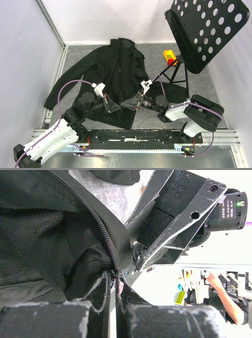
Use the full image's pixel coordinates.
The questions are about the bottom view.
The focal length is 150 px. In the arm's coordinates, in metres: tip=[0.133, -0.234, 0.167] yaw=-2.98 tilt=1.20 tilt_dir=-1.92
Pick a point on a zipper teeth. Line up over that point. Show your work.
Zipper teeth: pixel (103, 229)
Spot straight below the gripper: (75, 272)
Gap right in the image ~ -0.022 m, after correcting for the viewing angle (in raw pixels, the point is right of the landing spot)
Gap up in the image ~ 0.039 m
Image right, in the arm's axes = (cos(yaw), sin(yaw)) = (cos(-2.98), sin(-2.98)) = (-0.987, -0.161)
Image up, in the arm's axes = (-sin(yaw), cos(yaw)) = (0.161, -0.987)
Move = gap right * image right + gap up * image up = -0.022 * (-0.987, -0.161) + 0.039 * (0.161, -0.987) = (0.028, -0.035) m
New position = tip + move = (0.133, -0.234) + (0.028, -0.035) = (0.161, -0.269) m
Length of the move = sqrt(0.028**2 + (-0.035)**2) = 0.045 m
Lined up already (within 0.02 m)? 0.045 >= 0.02, so no
